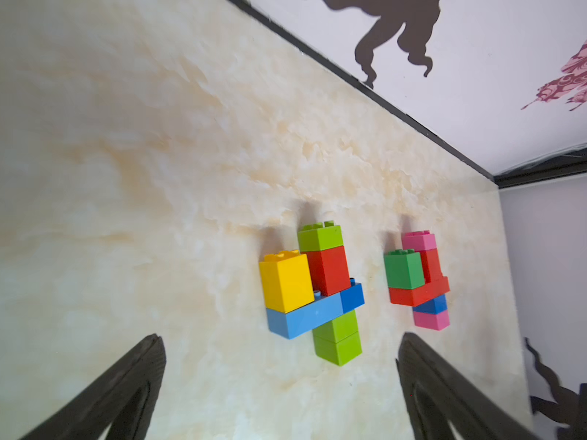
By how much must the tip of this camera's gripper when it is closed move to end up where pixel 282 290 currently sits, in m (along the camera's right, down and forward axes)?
(-0.003, 0.006, 0.103)

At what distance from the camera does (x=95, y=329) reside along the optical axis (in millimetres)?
148

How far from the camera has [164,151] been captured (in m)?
0.184

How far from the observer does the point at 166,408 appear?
0.166 metres

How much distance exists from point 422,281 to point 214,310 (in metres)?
0.260

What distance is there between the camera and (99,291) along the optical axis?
151 mm

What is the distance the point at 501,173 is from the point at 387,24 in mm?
613

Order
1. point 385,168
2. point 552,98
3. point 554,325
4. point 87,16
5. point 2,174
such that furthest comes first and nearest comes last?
1. point 554,325
2. point 552,98
3. point 385,168
4. point 87,16
5. point 2,174

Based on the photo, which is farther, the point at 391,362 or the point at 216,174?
the point at 391,362

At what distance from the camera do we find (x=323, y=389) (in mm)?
250

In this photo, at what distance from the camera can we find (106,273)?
0.506ft

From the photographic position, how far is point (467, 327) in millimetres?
453

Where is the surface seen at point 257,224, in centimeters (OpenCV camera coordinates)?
(-3.4, 0.3, 22.9)

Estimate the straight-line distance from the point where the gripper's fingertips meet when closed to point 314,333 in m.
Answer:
0.164

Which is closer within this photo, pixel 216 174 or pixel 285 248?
pixel 216 174

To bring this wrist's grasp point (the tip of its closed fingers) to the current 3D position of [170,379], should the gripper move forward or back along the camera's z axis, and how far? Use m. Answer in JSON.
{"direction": "forward", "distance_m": 0.073}

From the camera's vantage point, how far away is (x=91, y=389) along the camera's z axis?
0.062 m

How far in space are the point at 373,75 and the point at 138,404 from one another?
44.3 cm

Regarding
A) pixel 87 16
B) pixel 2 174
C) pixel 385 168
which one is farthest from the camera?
pixel 385 168

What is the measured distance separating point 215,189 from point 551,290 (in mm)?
818

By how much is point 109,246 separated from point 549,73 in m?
0.614

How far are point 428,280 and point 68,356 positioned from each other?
368 millimetres

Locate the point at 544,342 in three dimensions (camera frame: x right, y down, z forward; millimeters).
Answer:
(586, 269, 629)

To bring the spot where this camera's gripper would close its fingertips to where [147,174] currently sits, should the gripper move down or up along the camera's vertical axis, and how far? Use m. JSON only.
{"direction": "up", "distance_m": 0.079}

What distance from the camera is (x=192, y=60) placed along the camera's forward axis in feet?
0.680

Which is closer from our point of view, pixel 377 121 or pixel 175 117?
pixel 175 117

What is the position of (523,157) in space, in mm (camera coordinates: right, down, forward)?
(561, -145, 636)
